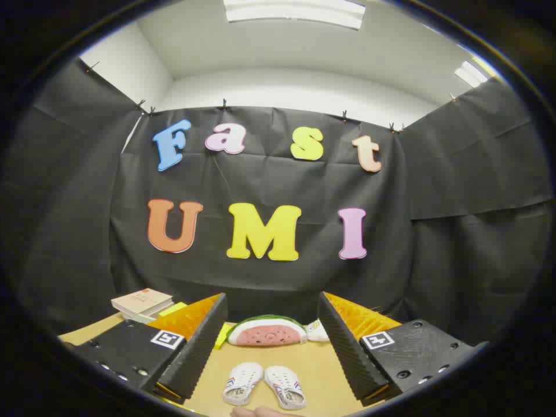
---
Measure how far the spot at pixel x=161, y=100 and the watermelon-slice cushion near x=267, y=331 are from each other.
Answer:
187.1 centimeters
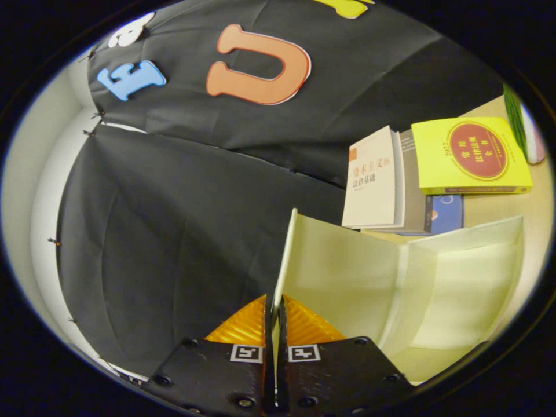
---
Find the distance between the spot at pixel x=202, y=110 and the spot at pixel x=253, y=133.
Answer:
22.7 centimeters
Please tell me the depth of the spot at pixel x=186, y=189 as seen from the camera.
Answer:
72.4 centimeters
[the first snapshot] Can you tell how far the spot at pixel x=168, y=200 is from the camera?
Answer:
85.4 centimeters
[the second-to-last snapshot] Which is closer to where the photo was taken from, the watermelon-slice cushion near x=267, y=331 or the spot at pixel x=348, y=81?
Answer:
the watermelon-slice cushion near x=267, y=331
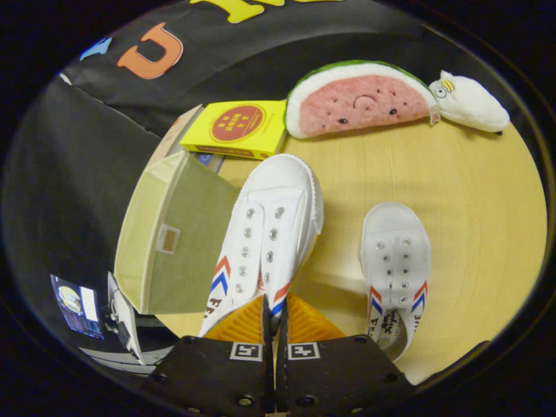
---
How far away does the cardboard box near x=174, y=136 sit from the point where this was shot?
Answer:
46.3 centimeters
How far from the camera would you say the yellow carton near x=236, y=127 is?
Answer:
38.0 centimeters
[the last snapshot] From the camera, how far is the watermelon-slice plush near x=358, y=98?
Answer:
22.6 centimeters
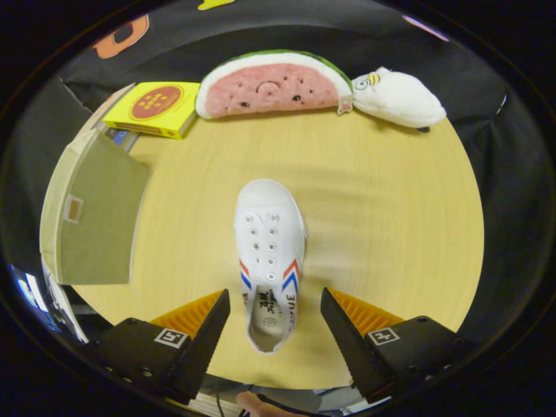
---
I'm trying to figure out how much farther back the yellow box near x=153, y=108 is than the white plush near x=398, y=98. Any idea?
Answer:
8.7 centimeters
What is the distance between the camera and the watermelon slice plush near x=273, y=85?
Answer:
24.3 centimeters
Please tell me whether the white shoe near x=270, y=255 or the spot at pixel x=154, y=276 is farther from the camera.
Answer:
the spot at pixel x=154, y=276
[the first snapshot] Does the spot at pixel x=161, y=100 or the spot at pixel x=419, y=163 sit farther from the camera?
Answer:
the spot at pixel x=161, y=100
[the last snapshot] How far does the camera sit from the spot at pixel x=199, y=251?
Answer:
25.0 centimeters
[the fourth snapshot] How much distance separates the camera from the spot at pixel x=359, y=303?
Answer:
10.8 centimeters
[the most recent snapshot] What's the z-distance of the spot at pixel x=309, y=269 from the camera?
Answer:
22.7 centimeters
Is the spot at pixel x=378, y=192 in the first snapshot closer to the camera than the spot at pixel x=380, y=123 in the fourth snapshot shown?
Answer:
no
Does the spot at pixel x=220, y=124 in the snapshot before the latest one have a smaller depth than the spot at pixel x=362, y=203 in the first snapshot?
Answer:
yes
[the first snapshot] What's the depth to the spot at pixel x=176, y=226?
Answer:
83.2 centimeters
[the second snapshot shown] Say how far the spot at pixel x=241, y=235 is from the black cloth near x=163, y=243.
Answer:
36.1 centimeters
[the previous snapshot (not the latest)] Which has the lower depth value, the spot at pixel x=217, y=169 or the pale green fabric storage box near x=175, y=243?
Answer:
the pale green fabric storage box near x=175, y=243
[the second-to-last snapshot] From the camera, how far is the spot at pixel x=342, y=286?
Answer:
22.0 centimeters
